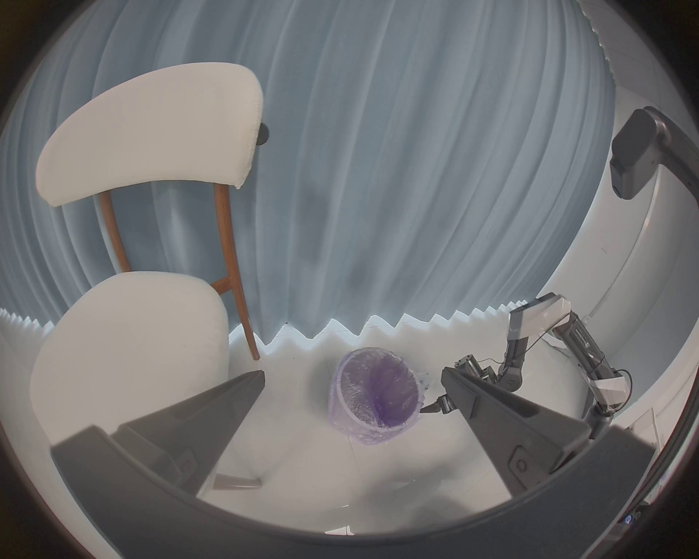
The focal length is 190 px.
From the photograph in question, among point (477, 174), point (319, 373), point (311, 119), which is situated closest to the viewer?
point (311, 119)

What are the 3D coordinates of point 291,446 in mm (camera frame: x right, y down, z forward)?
(-178, 513, 447)

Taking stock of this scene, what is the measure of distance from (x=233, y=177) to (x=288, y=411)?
65.3cm

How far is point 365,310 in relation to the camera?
2.653 ft

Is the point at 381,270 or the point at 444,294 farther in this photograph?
the point at 444,294

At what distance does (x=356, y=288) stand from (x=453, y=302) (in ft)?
1.716

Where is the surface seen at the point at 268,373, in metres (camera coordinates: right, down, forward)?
(-0.293, 0.339, 0.606)

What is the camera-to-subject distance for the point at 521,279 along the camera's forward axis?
107.1 centimetres

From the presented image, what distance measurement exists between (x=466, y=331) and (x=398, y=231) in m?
0.870

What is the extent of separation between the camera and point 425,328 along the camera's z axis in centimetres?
102.0

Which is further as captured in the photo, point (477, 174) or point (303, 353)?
point (303, 353)

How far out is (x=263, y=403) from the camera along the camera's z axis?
53.4 centimetres

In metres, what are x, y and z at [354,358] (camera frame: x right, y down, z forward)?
(0.013, 0.237, 0.540)

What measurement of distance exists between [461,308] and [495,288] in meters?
0.275

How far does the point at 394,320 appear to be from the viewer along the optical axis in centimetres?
94.1

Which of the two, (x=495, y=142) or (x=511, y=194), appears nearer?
(x=495, y=142)

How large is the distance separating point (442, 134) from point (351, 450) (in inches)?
38.89

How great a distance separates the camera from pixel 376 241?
64.6 centimetres

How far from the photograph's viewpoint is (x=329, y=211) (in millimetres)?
506

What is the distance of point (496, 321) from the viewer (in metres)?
1.159

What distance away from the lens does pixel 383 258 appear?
2.165 feet

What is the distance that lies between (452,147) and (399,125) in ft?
0.647

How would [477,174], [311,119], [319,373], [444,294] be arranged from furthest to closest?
1. [444,294]
2. [319,373]
3. [477,174]
4. [311,119]
